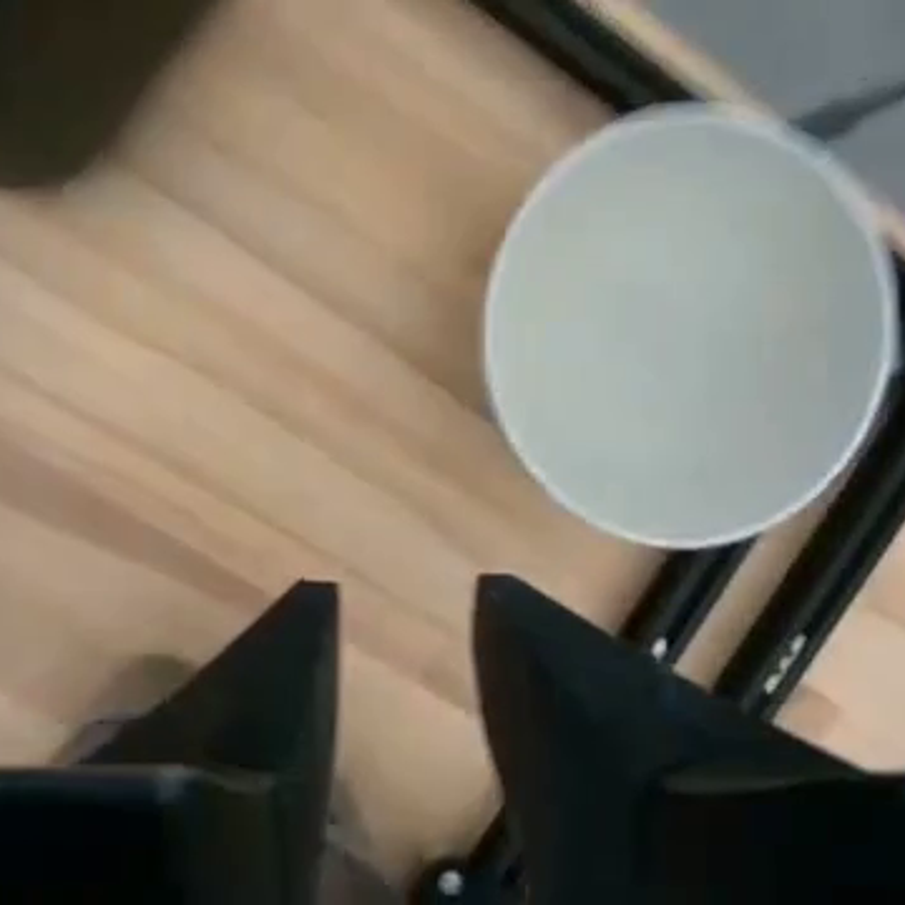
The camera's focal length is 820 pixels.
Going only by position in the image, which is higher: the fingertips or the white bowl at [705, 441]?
The white bowl at [705, 441].
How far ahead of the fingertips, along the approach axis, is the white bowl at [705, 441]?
About 19.6 centimeters.
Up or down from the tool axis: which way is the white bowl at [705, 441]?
Down.
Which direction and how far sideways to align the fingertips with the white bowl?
12.6 centimeters right.
